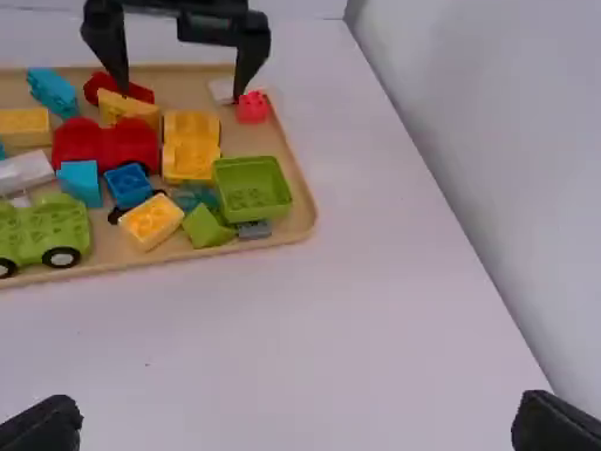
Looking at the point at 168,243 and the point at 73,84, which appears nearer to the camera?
the point at 168,243

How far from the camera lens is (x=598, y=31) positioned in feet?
1.248

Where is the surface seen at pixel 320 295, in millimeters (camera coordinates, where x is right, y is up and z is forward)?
(18, -65, 423)

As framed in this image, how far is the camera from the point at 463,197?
0.548 m

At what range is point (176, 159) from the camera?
0.451m

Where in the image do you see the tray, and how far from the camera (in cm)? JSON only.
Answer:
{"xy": [307, 212], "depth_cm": 47.5}

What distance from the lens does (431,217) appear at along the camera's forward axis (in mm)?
517

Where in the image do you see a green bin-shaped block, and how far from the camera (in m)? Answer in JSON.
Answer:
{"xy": [252, 189], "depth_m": 0.442}

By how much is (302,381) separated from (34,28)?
1.735 ft

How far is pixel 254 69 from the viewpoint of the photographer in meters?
0.388

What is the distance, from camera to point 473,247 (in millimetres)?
535

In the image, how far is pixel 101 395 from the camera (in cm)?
33.1

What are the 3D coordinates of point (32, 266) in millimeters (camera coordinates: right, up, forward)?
(-222, -34, 374)

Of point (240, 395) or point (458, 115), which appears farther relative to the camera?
point (458, 115)

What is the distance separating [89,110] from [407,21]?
0.415 m

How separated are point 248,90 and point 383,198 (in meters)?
0.212

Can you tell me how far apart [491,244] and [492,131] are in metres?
0.122

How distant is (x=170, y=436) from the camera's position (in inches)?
12.76
